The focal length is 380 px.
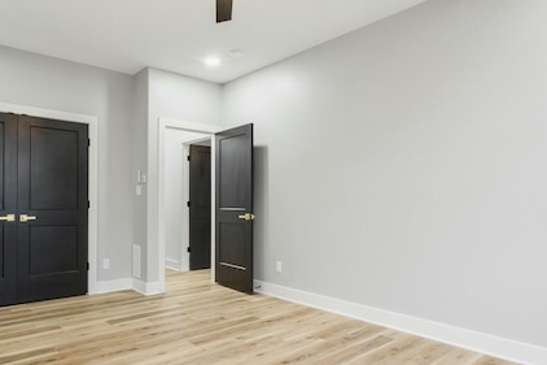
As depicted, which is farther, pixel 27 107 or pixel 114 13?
pixel 27 107

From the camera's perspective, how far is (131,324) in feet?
10.8

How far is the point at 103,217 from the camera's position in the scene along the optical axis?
179 inches

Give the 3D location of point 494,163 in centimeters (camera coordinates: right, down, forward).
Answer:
(160, -13, 310)

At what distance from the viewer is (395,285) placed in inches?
140

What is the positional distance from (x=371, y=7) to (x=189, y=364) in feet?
10.7

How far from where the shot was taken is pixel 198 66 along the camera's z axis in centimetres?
477

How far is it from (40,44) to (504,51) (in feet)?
13.9

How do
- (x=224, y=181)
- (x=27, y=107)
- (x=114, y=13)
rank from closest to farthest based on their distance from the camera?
1. (x=114, y=13)
2. (x=27, y=107)
3. (x=224, y=181)

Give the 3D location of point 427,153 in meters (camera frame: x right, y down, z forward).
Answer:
(1.26, -0.22, 3.45)

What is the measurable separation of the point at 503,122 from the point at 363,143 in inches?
44.8

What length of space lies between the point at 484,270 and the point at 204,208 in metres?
4.37

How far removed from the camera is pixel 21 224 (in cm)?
385

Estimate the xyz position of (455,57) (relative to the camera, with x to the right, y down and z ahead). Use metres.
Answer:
(1.41, -0.97, 3.35)

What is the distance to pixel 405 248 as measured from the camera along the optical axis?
3.52 metres

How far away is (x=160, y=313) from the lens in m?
3.67

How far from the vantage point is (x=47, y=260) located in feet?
13.2

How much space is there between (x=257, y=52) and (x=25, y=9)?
2323mm

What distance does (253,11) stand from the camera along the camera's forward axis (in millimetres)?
3530

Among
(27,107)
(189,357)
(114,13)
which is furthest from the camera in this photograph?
(27,107)

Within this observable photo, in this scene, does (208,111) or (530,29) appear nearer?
(530,29)

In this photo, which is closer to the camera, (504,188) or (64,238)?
(504,188)

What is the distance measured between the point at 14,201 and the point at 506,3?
474 centimetres
